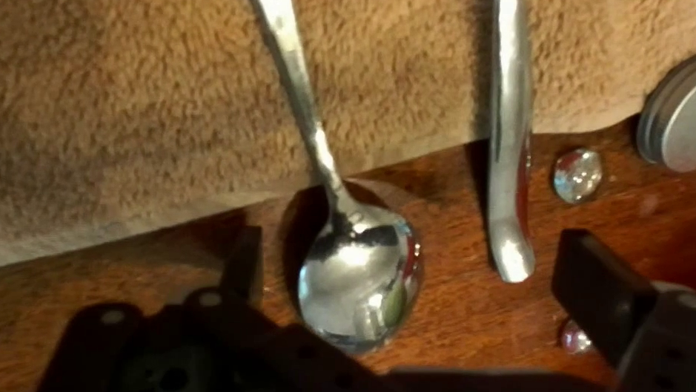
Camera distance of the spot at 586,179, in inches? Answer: Looks like 8.1 inches.
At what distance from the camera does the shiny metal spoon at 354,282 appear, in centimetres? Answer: That's 17.4 centimetres.
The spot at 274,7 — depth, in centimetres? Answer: 13.1 centimetres or so.
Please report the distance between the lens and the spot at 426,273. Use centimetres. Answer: It's 19.6 centimetres away.
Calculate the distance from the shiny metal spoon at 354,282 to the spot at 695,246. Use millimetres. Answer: Around 170 millimetres, point to point.
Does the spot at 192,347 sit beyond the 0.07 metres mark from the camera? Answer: Yes
